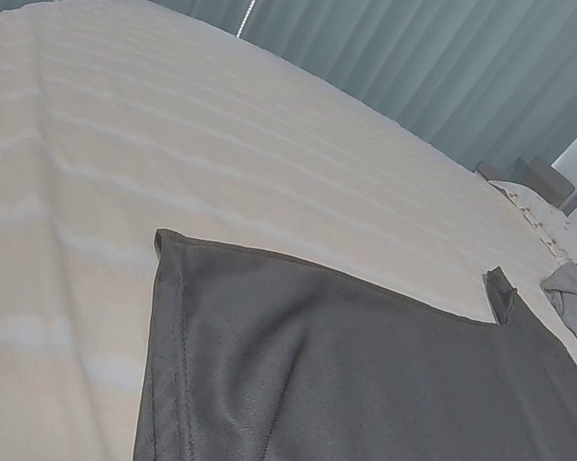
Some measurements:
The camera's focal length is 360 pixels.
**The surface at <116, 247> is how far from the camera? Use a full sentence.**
From the viewpoint of this photo, the surface at <116, 247> is 20.5 centimeters away.

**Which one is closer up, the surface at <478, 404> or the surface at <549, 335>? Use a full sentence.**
When the surface at <478, 404> and the surface at <549, 335> are compared by distance to the camera, the closer is the surface at <478, 404>.

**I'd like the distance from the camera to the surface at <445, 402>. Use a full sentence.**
The range from the camera to the surface at <445, 402> is 23.4 centimeters.

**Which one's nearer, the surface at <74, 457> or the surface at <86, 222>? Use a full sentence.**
Of the surface at <74, 457> and the surface at <86, 222>, the lower depth value goes to the surface at <74, 457>.

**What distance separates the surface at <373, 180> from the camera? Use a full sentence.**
The surface at <373, 180> sits 55.0 centimeters from the camera.

